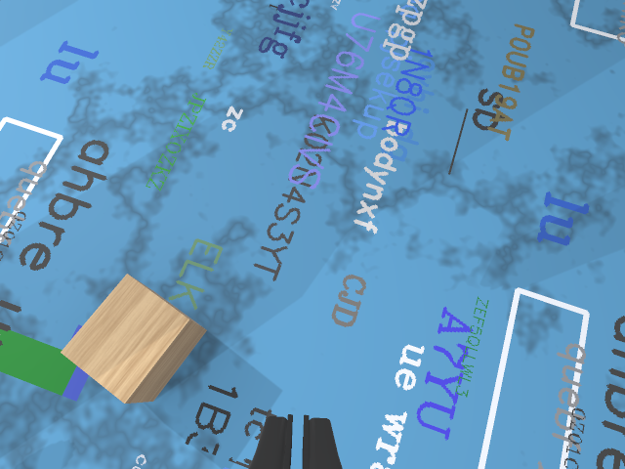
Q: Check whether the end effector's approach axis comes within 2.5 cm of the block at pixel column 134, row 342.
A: No.
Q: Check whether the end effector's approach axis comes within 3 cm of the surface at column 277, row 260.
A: No.
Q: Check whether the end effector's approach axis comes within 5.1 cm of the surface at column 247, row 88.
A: No.
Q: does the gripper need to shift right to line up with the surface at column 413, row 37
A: Yes.
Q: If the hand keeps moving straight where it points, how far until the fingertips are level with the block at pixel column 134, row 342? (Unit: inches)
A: Roughly 1.0 in.
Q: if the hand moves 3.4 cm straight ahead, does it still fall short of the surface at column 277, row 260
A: Yes.
